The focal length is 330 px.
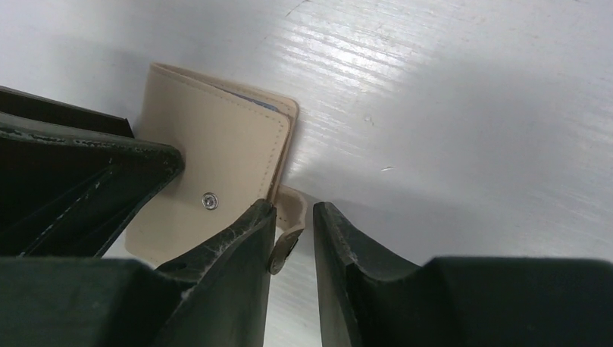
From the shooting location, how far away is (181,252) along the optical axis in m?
0.173

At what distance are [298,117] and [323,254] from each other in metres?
0.069

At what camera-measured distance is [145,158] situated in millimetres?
137

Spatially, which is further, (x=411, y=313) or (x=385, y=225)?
(x=385, y=225)

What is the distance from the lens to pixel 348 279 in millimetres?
66

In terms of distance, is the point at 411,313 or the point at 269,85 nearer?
the point at 411,313

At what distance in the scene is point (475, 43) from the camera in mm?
127

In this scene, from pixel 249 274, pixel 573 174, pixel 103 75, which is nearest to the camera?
pixel 249 274

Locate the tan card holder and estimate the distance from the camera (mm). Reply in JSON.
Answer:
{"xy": [223, 148], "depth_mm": 154}

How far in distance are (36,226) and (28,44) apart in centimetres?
14.8

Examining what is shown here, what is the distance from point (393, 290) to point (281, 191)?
0.392 feet

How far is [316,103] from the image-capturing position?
0.149m

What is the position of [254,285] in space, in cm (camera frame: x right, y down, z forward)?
(-1.5, 3.2, 9.4)

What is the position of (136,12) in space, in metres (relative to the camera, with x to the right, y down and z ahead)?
(-0.088, -0.083, 0.164)

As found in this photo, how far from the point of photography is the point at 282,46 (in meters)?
0.147

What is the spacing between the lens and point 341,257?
3.26 inches

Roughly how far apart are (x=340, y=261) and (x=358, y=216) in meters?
0.076

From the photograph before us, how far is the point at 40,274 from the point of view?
0.032 metres
